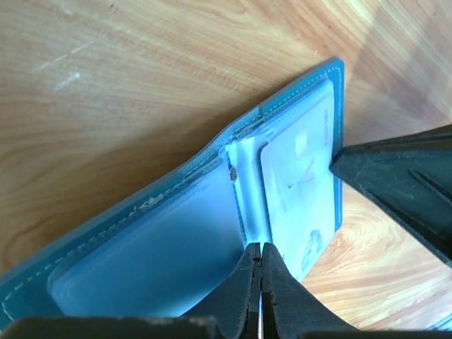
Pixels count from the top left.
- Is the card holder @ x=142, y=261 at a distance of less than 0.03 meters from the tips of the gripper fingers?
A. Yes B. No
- B. No
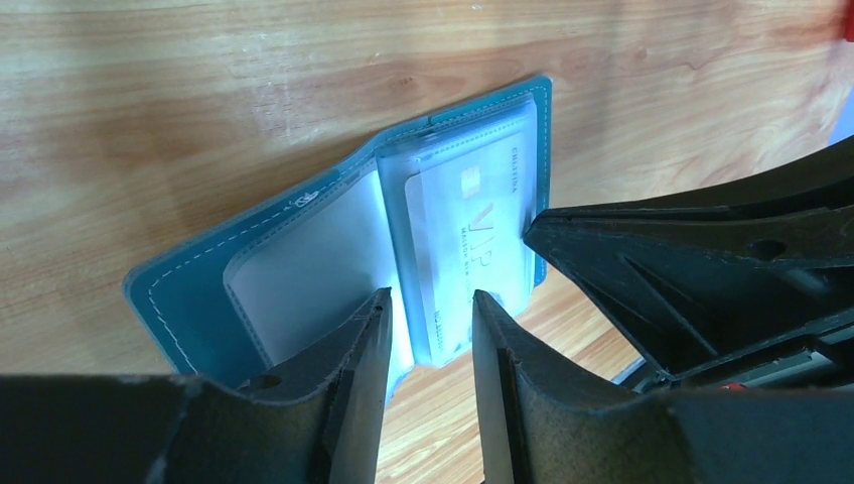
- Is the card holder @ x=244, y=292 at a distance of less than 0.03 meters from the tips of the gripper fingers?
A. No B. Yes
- A. No
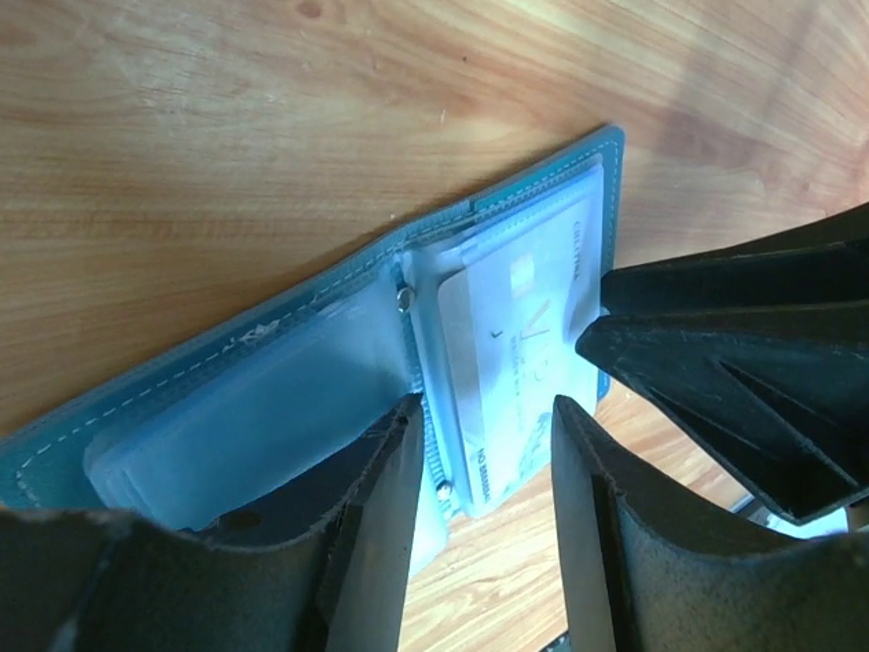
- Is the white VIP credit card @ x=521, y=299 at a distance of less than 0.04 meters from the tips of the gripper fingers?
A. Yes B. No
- A. Yes
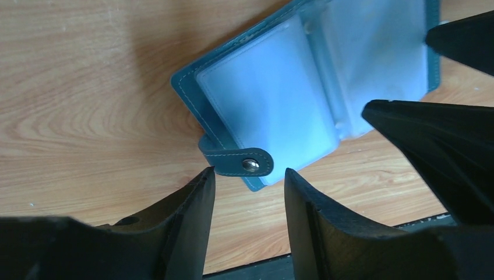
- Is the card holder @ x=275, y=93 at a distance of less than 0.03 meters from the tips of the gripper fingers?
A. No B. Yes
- A. No
